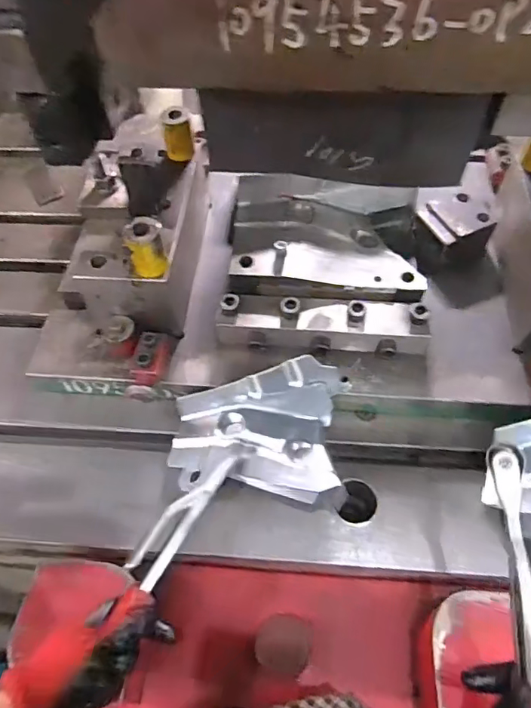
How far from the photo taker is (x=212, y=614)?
1.870 ft

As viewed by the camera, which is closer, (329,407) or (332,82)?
(332,82)

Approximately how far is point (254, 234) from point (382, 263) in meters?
0.166

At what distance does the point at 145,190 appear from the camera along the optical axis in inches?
28.27

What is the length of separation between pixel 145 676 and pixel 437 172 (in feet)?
1.880

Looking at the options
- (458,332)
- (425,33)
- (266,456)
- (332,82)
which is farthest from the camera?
(458,332)

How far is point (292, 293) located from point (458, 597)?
0.373 m

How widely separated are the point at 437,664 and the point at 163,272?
0.478 m

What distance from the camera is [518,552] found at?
0.385 meters

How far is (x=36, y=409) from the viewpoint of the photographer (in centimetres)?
63.3

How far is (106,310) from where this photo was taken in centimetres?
62.7

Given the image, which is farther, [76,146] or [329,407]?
[329,407]

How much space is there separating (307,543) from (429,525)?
135mm

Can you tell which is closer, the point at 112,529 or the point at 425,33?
the point at 425,33

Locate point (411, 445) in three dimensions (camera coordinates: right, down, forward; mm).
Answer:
(186, 116, 648)

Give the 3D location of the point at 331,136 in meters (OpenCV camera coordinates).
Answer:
(0.057, -0.188, 0.442)

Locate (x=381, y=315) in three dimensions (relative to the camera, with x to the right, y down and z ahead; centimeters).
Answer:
(13.7, -4.6, 60.3)

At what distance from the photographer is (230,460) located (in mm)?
538

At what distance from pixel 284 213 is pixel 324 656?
1.691ft

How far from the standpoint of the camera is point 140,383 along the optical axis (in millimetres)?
603

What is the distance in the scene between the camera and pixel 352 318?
1.990 feet

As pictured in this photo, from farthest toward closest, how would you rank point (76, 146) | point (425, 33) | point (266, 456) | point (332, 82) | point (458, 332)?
point (458, 332) → point (266, 456) → point (76, 146) → point (332, 82) → point (425, 33)

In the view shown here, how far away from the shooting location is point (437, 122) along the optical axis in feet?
1.382
